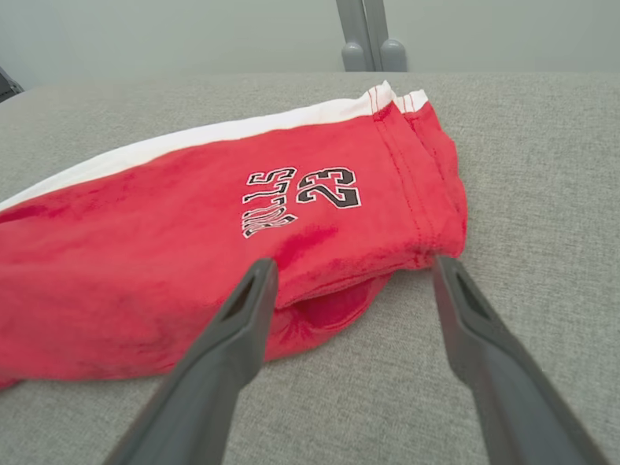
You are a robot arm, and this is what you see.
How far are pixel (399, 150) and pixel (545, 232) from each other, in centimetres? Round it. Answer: 8
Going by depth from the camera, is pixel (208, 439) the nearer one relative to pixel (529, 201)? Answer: Yes.
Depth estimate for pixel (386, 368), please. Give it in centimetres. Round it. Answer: 16
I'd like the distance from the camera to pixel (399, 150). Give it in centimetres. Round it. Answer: 21
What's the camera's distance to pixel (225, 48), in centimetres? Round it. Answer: 76
